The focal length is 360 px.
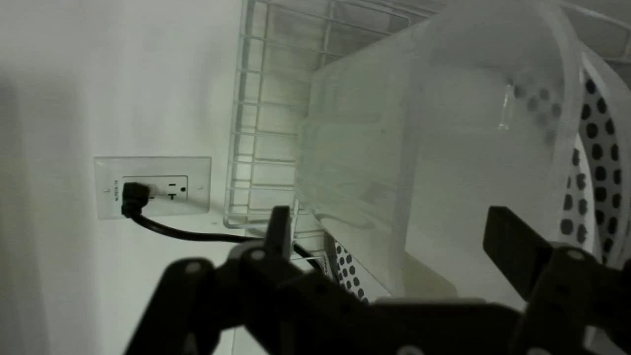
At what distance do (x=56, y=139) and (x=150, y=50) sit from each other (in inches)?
4.87

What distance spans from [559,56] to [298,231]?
342mm

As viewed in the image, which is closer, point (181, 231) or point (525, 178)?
point (525, 178)

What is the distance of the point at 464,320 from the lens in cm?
9.0

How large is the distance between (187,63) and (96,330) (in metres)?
0.330

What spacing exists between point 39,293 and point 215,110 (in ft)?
0.900

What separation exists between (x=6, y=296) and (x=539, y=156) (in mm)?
501

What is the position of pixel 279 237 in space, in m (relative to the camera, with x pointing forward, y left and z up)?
(0.129, 0.014, -0.021)

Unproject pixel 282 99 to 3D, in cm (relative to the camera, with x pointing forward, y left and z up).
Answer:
(41.4, 4.2, 9.2)

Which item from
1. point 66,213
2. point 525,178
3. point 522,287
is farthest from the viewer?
point 66,213

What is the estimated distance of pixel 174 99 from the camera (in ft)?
1.226

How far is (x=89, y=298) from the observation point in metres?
0.413

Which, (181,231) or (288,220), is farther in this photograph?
(181,231)

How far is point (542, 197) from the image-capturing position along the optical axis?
0.182 metres

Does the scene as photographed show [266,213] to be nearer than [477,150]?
No

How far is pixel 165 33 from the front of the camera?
1.149ft

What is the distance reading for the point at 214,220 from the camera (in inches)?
17.02

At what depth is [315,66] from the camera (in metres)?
0.414

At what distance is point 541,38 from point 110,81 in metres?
0.353

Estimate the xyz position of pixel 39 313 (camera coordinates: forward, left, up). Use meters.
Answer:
(0.400, 0.308, -0.148)

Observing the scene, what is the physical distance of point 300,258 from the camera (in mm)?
463

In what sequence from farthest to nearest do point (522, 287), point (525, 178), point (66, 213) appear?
point (66, 213) → point (525, 178) → point (522, 287)

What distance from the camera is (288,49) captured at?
1.310 feet
